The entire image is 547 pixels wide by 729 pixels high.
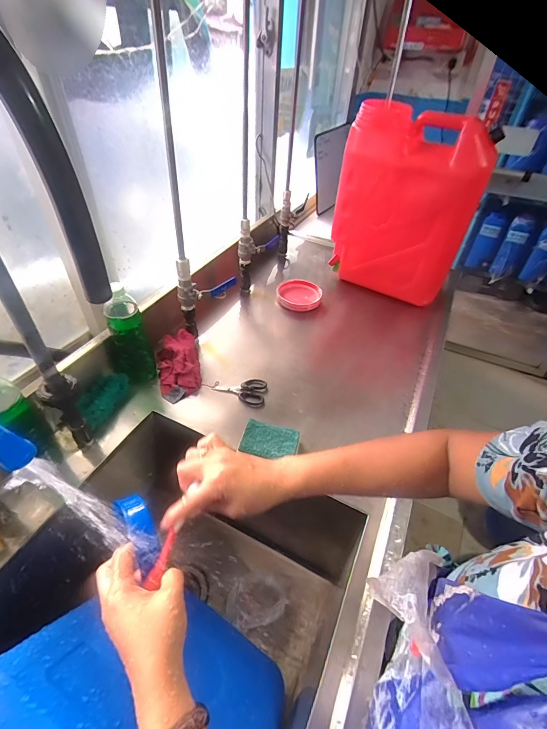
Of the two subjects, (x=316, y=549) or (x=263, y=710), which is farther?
(x=316, y=549)

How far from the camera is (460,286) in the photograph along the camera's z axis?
2.576 m

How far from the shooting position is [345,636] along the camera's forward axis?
595 millimetres

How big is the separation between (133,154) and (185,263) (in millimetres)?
250

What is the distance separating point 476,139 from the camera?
69.3cm

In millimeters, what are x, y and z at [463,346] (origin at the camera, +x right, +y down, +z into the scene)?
(1144, -105, 2095)

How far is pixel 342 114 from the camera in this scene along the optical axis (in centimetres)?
138.6

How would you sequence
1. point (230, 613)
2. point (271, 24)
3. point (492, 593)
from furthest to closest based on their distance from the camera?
1. point (271, 24)
2. point (230, 613)
3. point (492, 593)

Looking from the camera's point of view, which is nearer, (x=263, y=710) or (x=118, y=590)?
(x=118, y=590)

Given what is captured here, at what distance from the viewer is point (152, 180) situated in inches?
29.40

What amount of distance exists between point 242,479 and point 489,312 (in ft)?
8.692

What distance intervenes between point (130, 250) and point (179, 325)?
0.191 m

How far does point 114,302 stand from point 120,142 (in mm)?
317

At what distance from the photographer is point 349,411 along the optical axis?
70.0cm

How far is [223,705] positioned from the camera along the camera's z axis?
42.8 cm

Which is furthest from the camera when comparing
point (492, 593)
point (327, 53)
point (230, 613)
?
point (327, 53)

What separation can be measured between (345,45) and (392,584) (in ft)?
5.270

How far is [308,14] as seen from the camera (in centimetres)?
117.5

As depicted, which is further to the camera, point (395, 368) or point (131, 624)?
point (395, 368)

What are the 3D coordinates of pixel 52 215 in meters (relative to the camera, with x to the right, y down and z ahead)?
(-0.373, -0.252, 0.586)

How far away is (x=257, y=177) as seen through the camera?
1088 millimetres

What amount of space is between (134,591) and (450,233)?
0.934 meters

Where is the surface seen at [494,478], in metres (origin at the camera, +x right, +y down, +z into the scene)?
(0.206, 0.106, 0.326)
